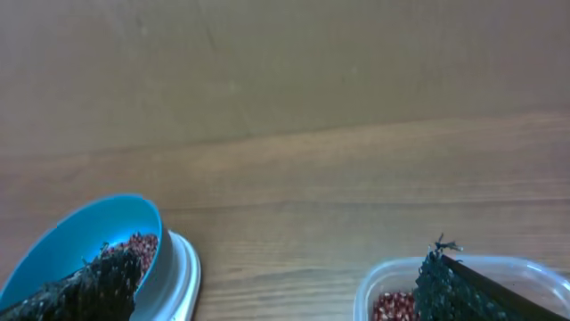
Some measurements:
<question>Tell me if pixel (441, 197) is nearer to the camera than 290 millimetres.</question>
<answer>no</answer>
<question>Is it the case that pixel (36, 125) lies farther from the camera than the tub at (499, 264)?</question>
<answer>yes</answer>
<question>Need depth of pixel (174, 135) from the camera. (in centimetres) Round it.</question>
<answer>57 centimetres</answer>
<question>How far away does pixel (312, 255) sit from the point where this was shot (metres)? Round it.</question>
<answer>0.35 metres</answer>
